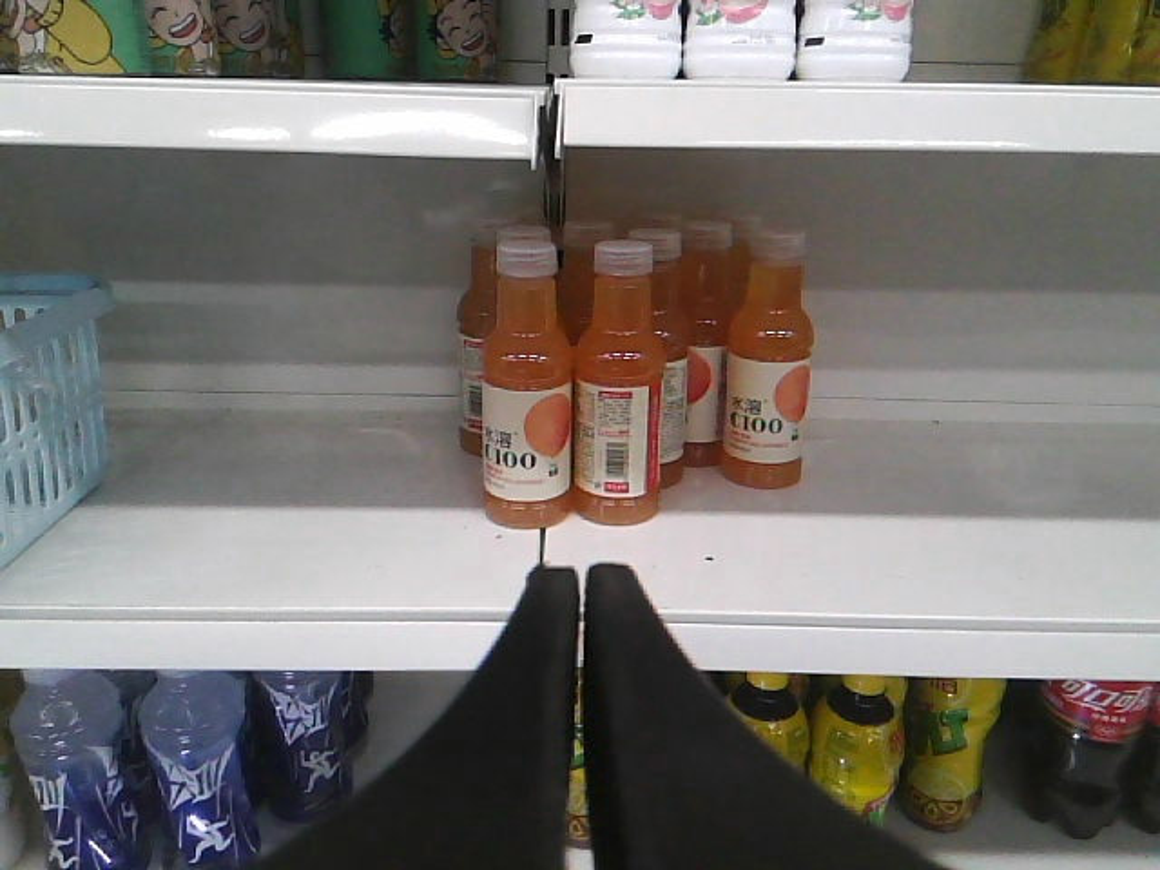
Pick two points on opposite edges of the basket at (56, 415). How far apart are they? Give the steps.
True size ≈ 18.0 cm
Edge pixels: (56, 276), (56, 521)
Apparent size = 521 - 276 = 245 px
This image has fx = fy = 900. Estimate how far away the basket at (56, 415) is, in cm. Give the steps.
Distance = focal length * true size / apparent size = 900 * 18.0 / 245 = 66.1 cm
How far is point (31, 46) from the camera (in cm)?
44.9
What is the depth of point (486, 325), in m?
0.703
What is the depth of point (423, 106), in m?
0.425
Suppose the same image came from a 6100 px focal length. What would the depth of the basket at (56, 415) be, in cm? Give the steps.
Distance = focal length * true size / apparent size = 6100 * 18.0 / 245 = 448.2 cm
